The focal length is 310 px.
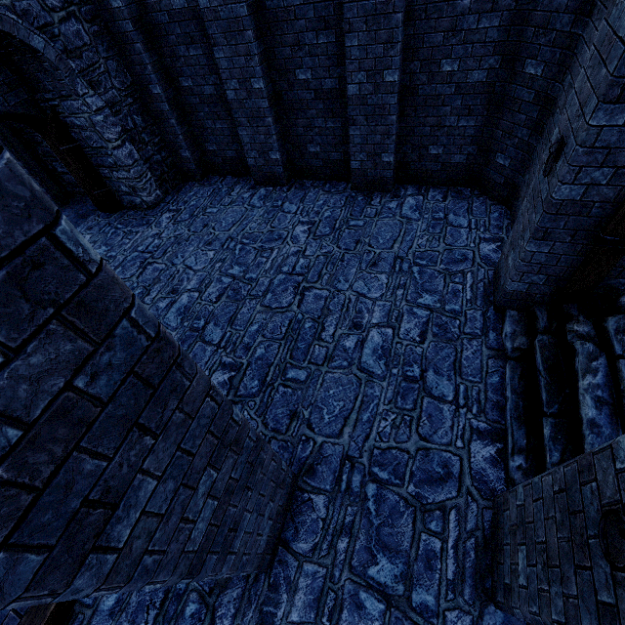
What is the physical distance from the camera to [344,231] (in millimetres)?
6852

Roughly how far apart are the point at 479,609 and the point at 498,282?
4190mm

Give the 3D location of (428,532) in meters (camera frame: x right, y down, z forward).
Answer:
(1.28, 2.44, 3.47)

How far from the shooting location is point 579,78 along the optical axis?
3275 millimetres

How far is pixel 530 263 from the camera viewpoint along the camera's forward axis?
4.15 meters

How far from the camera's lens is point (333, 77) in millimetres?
6359

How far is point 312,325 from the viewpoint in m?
5.42

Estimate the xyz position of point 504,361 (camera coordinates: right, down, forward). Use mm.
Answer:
(2787, 716, 4539)

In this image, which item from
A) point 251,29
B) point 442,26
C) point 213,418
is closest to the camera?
point 213,418

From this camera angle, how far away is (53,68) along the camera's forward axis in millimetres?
5984

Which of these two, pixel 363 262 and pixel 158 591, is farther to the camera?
pixel 363 262

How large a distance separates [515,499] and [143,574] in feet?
10.3

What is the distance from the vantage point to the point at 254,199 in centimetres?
817

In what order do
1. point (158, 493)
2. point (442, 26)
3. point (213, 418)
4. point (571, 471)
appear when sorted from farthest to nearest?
point (442, 26)
point (571, 471)
point (213, 418)
point (158, 493)

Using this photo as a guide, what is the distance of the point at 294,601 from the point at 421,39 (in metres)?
8.38

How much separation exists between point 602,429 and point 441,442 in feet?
5.40

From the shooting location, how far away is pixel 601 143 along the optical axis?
9.64 feet

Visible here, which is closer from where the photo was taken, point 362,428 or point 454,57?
point 362,428

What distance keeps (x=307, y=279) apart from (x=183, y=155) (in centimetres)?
566

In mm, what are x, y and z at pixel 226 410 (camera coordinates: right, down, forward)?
(-546, 620, 1973)

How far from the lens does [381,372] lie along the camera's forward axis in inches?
185

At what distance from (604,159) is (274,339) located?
4.61 metres

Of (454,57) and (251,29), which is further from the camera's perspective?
(251,29)
